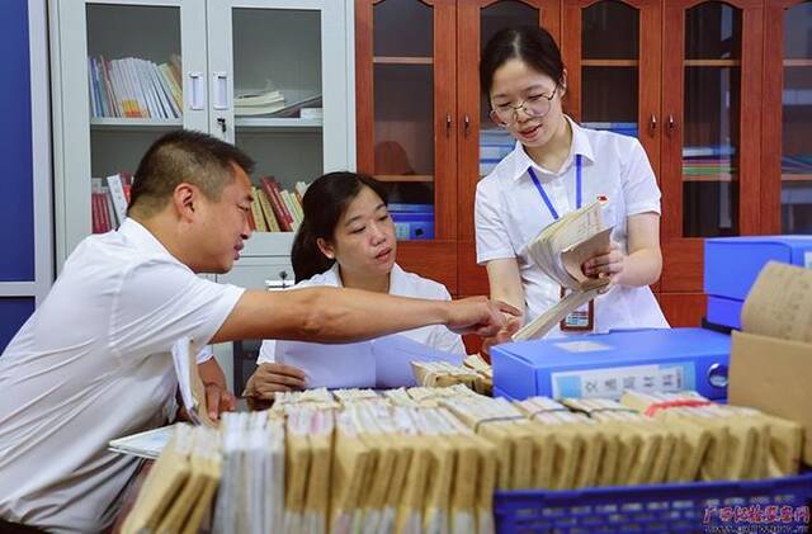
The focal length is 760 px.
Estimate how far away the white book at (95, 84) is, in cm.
247.5
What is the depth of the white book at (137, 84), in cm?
257.0
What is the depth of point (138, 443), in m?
0.893
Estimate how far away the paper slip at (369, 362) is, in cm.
151.5
